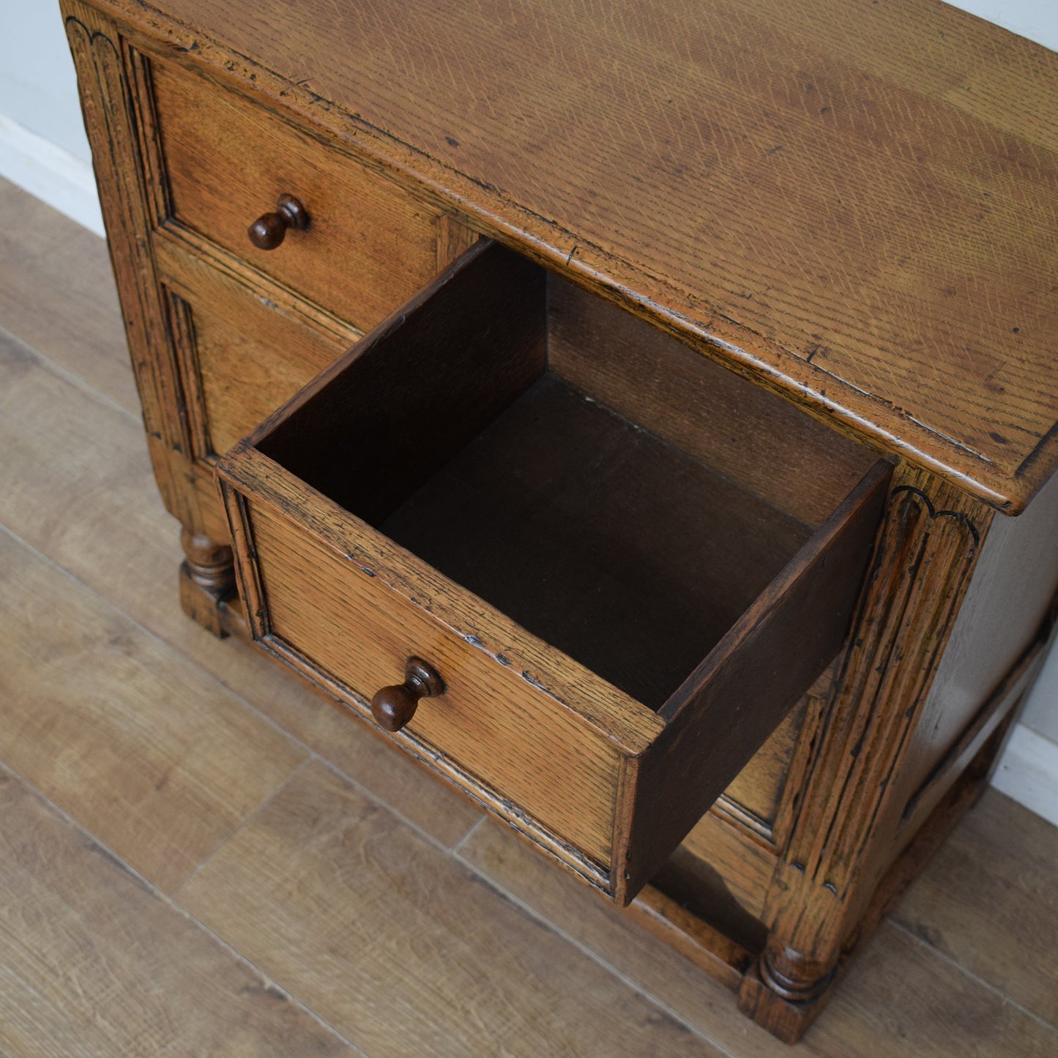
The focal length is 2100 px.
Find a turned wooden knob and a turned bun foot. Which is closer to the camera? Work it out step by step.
Turned wooden knob: pixel (406, 694), depth ≈ 119.2 cm
Turned bun foot: pixel (206, 580), depth ≈ 179.6 cm
Depths: 119.2 < 179.6
Answer: turned wooden knob
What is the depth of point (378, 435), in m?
1.289
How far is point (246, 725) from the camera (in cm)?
179.0
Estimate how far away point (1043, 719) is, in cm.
171.6
